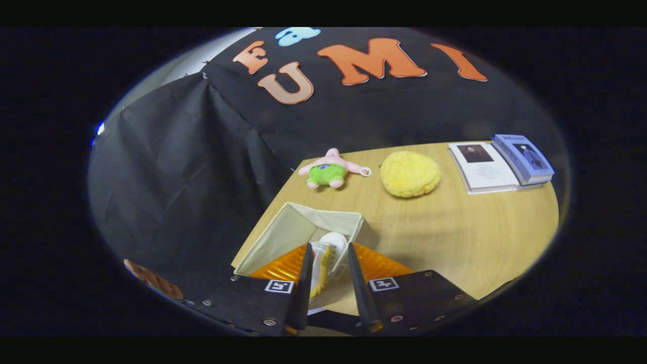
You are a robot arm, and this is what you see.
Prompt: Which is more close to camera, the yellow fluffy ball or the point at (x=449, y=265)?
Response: the point at (x=449, y=265)

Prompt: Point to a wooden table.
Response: (x=455, y=237)

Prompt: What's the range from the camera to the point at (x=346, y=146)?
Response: ~0.807 meters

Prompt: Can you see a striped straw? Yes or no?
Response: no

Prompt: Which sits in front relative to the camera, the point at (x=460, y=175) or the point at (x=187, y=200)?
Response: the point at (x=460, y=175)

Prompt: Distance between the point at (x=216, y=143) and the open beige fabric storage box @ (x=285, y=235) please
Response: ~0.787 meters

